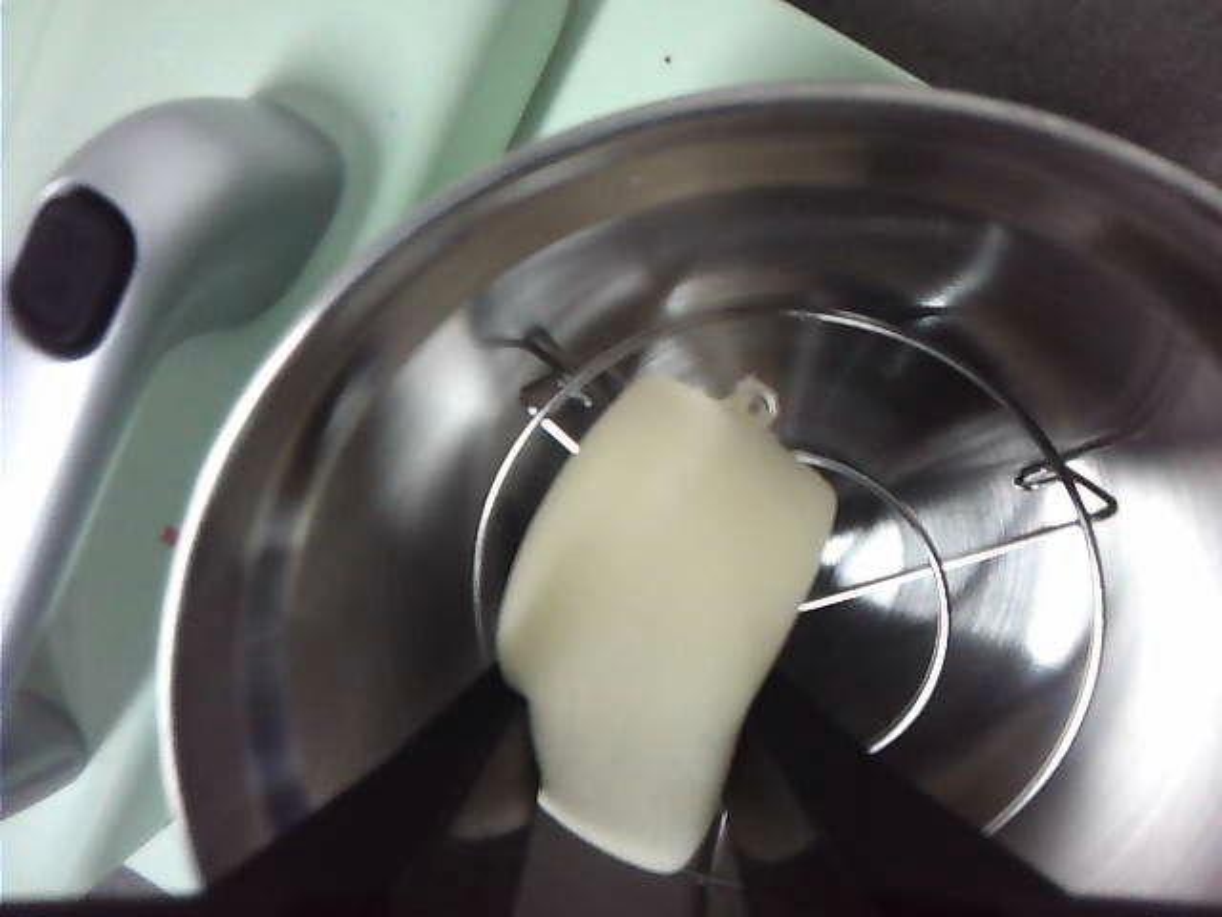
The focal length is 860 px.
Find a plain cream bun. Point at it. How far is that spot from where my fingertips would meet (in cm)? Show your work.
Where the fingertips would meet: at (633, 662), depth: about 12.3 cm
Plain cream bun: at (657, 612), depth: about 10.5 cm
Ahead = object depth - fingertip depth = 10.5 - 12.3 = -1.8 cm
Right of the fingertips: about 0.3 cm
Down from the fingertips: about -1.1 cm
Total distance = sqrt(ahead^2 + right^2 + down^2) = sqrt((-1.8)^2 + 0.3^2 + (-1.1)^2) = 2.1 cm
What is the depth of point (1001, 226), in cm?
12.4
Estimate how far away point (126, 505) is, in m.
0.148
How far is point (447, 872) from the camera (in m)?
0.078
